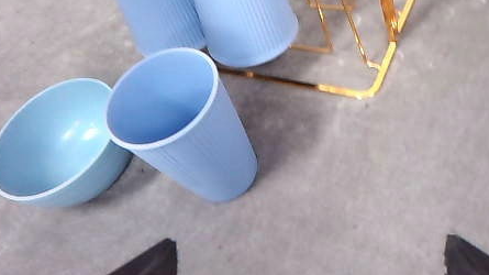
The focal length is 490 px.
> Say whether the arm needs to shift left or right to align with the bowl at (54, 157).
left
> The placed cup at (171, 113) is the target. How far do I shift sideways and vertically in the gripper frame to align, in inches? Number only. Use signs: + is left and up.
4.2, -2.0
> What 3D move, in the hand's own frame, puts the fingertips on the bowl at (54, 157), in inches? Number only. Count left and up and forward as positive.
9.2, -4.5, 12.4
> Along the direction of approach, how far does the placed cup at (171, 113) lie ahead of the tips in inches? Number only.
10.2
